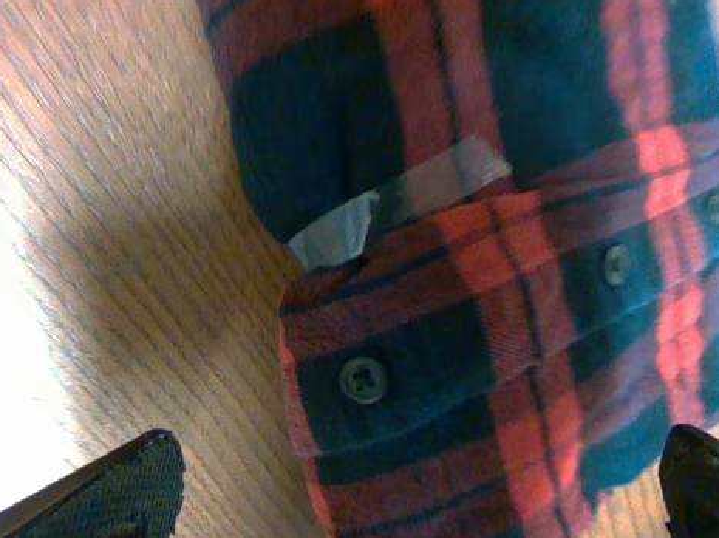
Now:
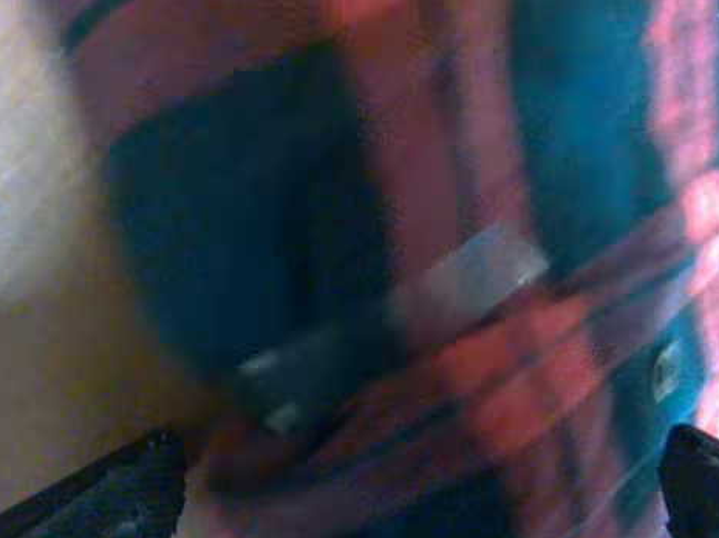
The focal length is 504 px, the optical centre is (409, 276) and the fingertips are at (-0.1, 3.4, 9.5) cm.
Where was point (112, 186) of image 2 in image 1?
[233, 113]
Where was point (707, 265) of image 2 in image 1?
[660, 197]
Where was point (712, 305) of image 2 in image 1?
[668, 231]
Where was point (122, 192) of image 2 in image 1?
[238, 116]
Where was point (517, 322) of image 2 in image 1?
[487, 202]
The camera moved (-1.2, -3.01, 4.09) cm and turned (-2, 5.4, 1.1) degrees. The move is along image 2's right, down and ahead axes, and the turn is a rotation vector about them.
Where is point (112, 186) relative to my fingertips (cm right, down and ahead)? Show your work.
Match in image 1: (233, 113)
Lens distortion: small
Corrected for the turn = (233, 113) rotated by (2, -5.4, -1.1) degrees = (172, 91)
Disparity in y = 91 − 186 = -95 px
Pixels from centre = 91 − 276 = -185 px
Depth = (focal length × move down − pixels from centre × move ahead) ÷ disparity = (504 × (-3.01) − (-185) × 4.09) ÷ (-95) = (-1517.04 − (-756.65)) ÷ (-95) = -760.39 ÷ (-95) = 8.0 cm
Right of the camera = (x − centre x) × depth ÷ focal length = (112 − 409) × 8.0 ÷ 504 = -4.7 cm
Down from the camera = (y − centre y) × depth ÷ focal length = (186 − 276) × 8.0 ÷ 504 = -1.4 cm
Offset = (right, down, depth) − fingertips = (-4.7, -1.4, 8.0) − (-0.1, 3.4, 9.5) = (-4.6, -4.8, -1.5) cm
Between the fingers? no
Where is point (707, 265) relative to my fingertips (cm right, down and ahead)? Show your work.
Match in image 1: (660, 197)
Lens distortion: small
Corrected for the turn = (660, 197) rotated by (2, -5.4, -1.1) degrees = (603, 178)
Disparity in x = 603 − 707 = -104 px
Pixels from centre = 603 − 409 = 194 px
Depth = (focal length × move right − pixels from centre × move ahead) ÷ disparity = (504 × (-1.2) − 194 × 4.09) ÷ (-104) = (-604.8 − 793.46) ÷ (-104) = -1398.26 ÷ (-104) = 13.4 cm
Right of the camera = (x − centre x) × depth ÷ focal length = (707 − 409) × 13.4 ÷ 504 = 7.9 cm
Down from the camera = (y − centre y) × depth ÷ focal length = (265 − 276) × 13.4 ÷ 504 = -0.3 cm
Offset = (right, down, depth) − fingertips = (7.9, -0.3, 13.4) − (-0.1, 3.4, 9.5) = (8.0, -3.7, 3.9) cm
Between the fingers? no
